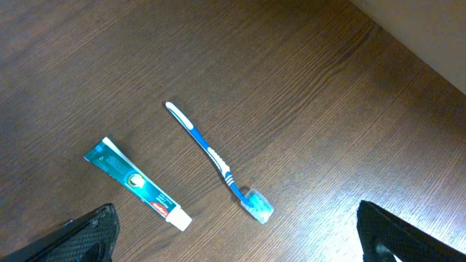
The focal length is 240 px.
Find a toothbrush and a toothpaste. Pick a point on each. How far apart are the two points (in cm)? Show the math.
Toothbrush: pixel (255, 203), depth ≈ 27.1 cm
Toothpaste: pixel (105, 156), depth ≈ 27.6 cm
Difference in the image plane ≈ 18.3 cm
Depth difference = 27.6 - 27.1 = 0.5 cm
Distance = √(difference in the image plane² + depth difference²) = √(18.3² + 0.5²) = 18.3 cm
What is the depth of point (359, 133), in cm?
31.5
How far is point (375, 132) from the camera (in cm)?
31.7
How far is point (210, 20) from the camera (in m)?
0.348
